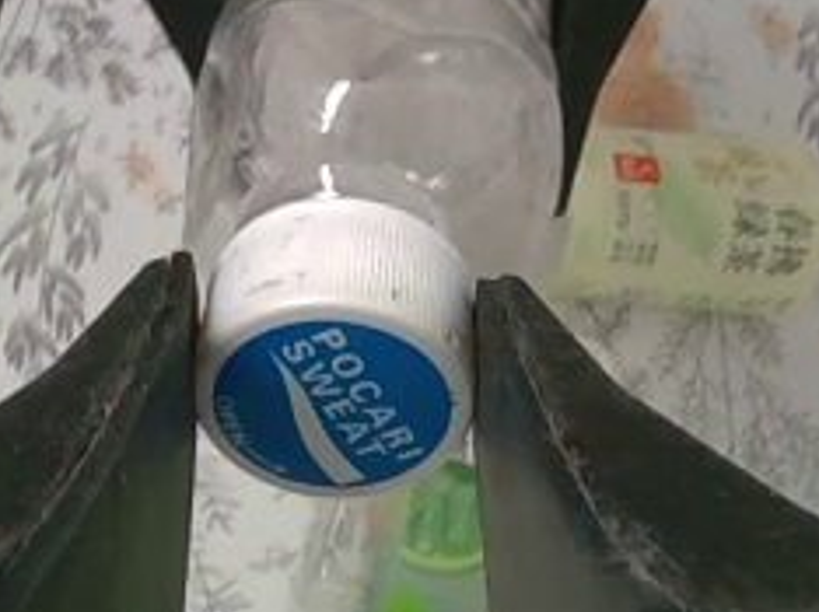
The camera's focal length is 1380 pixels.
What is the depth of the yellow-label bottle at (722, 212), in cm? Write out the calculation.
Physical span: about 6.1 cm
Edge pixels: (716, 307), (728, 137)
Span in pixels = sqrt((728 - 716)^2 + (307 - 137)^2) = 170 px
Distance = focal length * physical span / span in pixels = 1380 * 6.1 / 170 = 49.5 cm
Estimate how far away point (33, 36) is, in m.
0.53
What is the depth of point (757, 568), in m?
0.07
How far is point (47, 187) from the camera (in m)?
0.50
